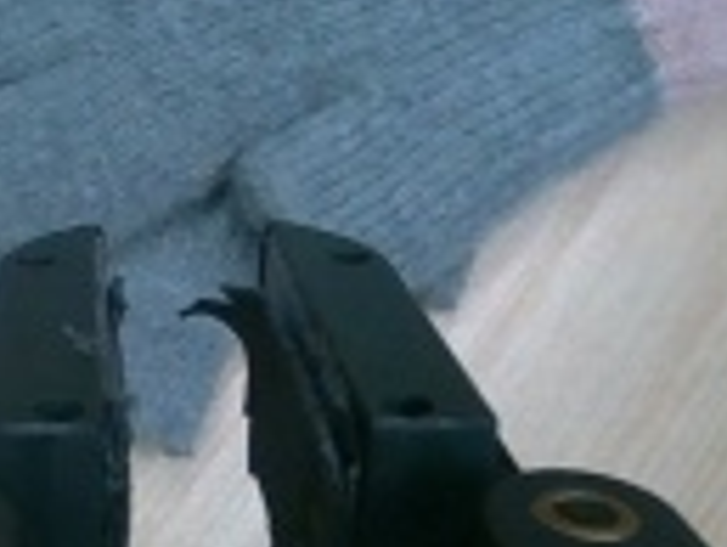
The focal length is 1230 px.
the point at (x=690, y=414) z-depth: 210mm.
front-most of the point at (x=538, y=515), the point at (x=498, y=403): The point at (x=538, y=515).
camera depth of the point at (x=679, y=25): 201mm.
farther of the point at (x=414, y=19) and the point at (x=87, y=312): The point at (x=414, y=19).
camera-to-point at (x=216, y=87) distance: 174mm.
